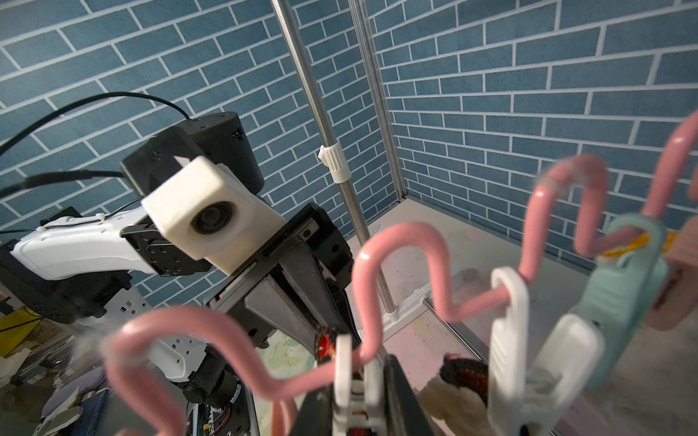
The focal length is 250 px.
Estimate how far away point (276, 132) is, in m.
0.704
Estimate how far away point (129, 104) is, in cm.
53.3
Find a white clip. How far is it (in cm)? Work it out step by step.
Location: (331, 155)
Edges: (328, 147), (340, 182)
Span in the image = √((340 − 328)² + (182 − 147)²) = 37 px
Physical span ≈ 5.0 cm
Depth = focal length × physical span / span in the image = 250 × 5.0 / 37 = 33.8 cm
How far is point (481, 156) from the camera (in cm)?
61.0
